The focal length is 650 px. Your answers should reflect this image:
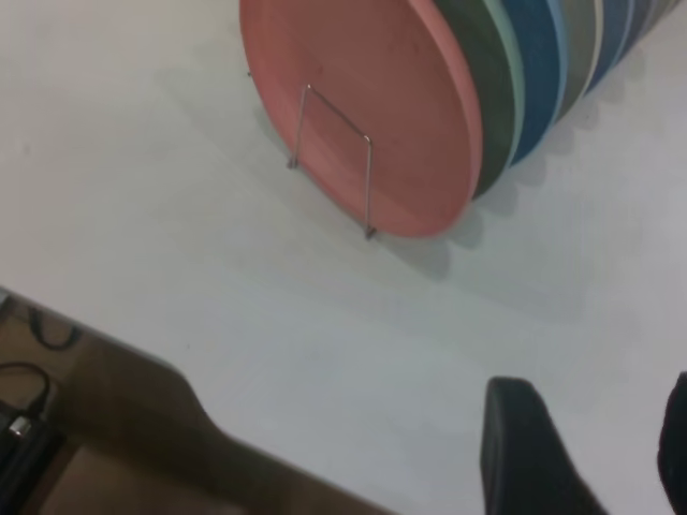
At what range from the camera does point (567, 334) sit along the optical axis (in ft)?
1.49

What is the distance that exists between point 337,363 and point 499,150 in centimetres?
17.2

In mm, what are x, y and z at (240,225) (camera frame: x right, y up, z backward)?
(-71, 27, -478)

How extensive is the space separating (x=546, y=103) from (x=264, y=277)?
216 millimetres

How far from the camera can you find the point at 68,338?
1366 mm

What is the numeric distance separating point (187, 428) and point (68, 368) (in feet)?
0.92

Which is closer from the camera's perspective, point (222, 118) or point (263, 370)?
point (263, 370)

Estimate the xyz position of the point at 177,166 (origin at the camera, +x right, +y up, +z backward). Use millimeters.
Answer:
(-122, 73, -498)

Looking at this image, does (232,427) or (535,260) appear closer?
(232,427)

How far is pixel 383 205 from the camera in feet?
1.50

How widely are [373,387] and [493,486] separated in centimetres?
32.4

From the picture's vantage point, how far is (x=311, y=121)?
47.3cm

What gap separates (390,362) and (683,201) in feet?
0.88

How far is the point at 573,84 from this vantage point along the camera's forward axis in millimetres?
384

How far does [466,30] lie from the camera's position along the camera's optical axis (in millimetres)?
329

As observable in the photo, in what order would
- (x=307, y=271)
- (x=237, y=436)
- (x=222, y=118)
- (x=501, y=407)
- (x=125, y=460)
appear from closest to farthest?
(x=501, y=407)
(x=237, y=436)
(x=307, y=271)
(x=222, y=118)
(x=125, y=460)

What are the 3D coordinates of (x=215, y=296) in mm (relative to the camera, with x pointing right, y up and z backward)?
(-85, -23, -452)

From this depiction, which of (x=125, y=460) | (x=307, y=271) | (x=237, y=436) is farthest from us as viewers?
(x=125, y=460)

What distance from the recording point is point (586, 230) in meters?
0.49

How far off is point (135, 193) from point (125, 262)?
57mm

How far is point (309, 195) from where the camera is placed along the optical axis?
0.49 meters

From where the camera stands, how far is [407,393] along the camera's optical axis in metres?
0.43

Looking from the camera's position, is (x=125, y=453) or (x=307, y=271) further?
(x=125, y=453)
